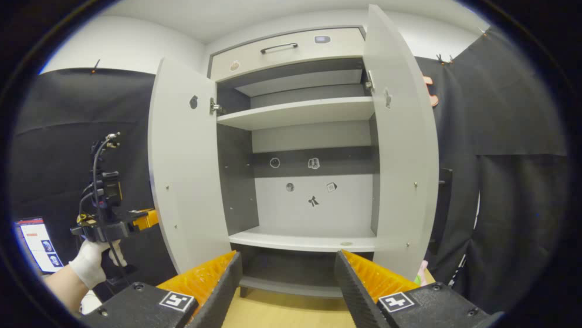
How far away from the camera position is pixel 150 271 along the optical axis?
31.06 inches

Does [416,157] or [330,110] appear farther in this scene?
[330,110]

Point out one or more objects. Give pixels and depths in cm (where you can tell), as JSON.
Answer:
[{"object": "bar handle", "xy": [280, 48], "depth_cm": 49.4}, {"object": "grey shoe cabinet", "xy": [309, 113], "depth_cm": 56.6}, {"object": "small lit screen", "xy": [37, 245]}]

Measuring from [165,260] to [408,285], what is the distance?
4.136 feet

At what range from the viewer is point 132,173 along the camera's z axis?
862 millimetres

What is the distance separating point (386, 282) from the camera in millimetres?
82

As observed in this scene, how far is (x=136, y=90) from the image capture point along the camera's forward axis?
0.907m

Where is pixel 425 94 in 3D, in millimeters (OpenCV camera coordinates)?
(146, -94, 164)

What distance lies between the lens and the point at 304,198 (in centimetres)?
83.0

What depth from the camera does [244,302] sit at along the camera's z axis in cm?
59.6

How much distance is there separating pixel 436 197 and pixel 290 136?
697mm

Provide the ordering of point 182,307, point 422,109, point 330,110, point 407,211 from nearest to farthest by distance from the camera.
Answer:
point 182,307, point 422,109, point 407,211, point 330,110

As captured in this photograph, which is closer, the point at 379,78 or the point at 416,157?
the point at 416,157

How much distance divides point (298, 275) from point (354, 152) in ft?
1.979

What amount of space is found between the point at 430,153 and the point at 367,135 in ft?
1.913

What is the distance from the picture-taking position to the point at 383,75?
0.289 meters

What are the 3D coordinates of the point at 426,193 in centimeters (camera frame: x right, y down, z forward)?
(15.0, 2.9, 17.4)

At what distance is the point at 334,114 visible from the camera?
1.893ft
